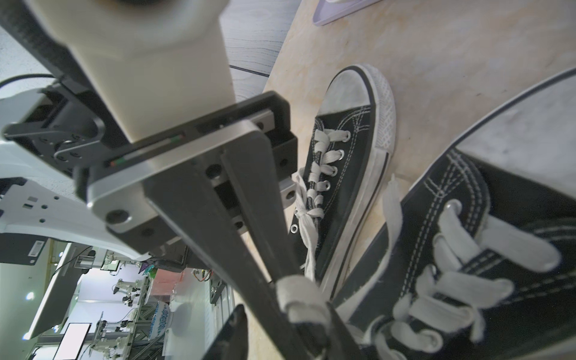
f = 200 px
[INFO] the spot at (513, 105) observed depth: 94 mm.
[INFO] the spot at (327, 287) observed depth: 173 mm.
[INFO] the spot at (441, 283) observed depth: 92 mm.
